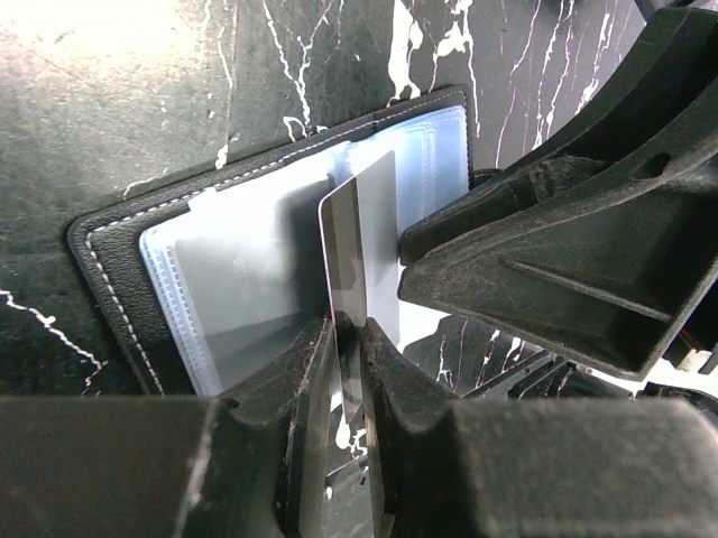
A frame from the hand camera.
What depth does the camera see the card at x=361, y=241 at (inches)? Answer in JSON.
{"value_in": 5.9}
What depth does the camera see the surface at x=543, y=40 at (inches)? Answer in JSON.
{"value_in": 8.8}
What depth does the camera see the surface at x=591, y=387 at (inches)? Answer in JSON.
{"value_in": 15.4}
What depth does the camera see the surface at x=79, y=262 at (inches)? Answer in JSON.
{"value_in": 4.0}
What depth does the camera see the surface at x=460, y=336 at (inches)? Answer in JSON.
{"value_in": 10.0}
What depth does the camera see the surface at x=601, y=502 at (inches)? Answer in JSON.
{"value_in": 1.1}
